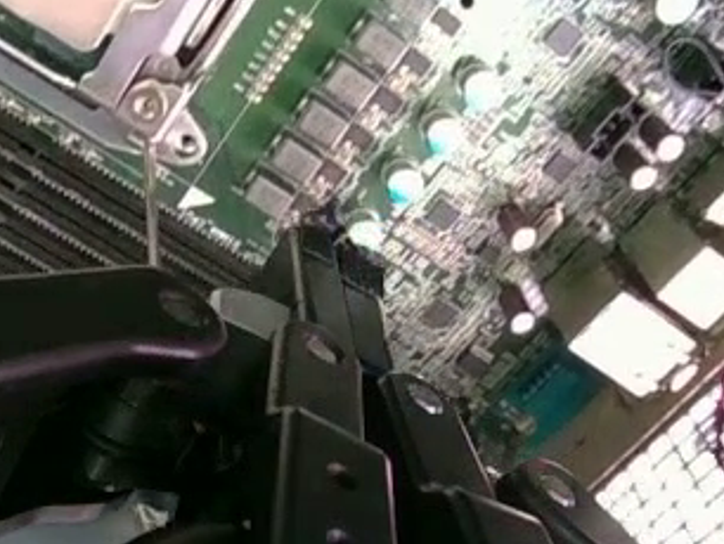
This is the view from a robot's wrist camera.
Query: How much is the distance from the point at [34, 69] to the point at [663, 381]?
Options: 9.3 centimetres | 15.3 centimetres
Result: 15.3 centimetres
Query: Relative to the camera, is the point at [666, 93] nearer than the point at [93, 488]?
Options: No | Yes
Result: No
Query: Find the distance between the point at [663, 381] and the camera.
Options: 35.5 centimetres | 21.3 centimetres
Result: 21.3 centimetres
